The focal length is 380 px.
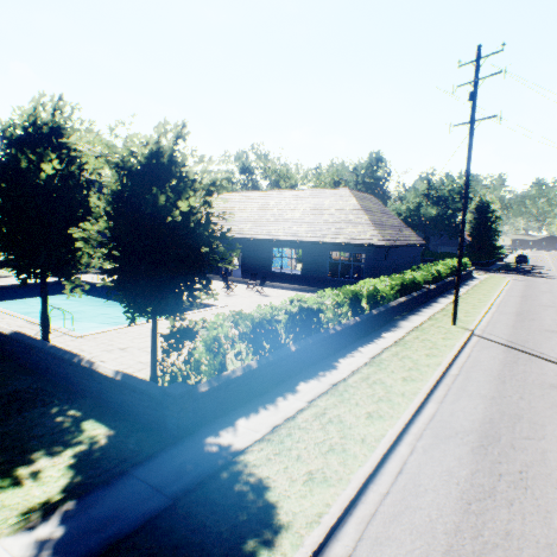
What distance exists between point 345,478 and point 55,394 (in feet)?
23.1

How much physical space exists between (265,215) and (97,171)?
2107 cm

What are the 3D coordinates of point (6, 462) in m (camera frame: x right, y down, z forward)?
(-4.64, 3.15, 6.56)

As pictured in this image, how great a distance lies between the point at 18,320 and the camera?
16.0 meters

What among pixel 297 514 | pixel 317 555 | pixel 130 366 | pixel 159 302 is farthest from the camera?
pixel 130 366

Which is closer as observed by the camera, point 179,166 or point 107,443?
point 107,443

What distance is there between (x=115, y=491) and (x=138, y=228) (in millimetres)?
5355

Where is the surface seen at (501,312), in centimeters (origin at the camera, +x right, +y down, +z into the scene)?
(1254, 195, 2119)

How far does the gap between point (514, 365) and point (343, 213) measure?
18.6m

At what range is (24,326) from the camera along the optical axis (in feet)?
49.7

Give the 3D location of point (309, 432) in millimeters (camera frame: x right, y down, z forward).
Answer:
(623, 3097, 7615)

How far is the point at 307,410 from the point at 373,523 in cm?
326

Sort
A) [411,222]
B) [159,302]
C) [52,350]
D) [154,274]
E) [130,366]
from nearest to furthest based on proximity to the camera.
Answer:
[154,274]
[159,302]
[52,350]
[130,366]
[411,222]

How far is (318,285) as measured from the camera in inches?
1108

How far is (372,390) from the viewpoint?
9.80 meters

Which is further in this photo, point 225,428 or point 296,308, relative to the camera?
point 296,308

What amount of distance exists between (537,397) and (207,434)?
28.1 feet

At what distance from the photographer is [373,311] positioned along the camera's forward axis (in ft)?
53.0

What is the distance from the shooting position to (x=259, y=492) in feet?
19.2

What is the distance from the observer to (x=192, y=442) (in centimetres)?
717

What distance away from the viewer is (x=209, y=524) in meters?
5.18

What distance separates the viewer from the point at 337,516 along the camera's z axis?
5403 mm

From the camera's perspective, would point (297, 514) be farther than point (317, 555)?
Yes
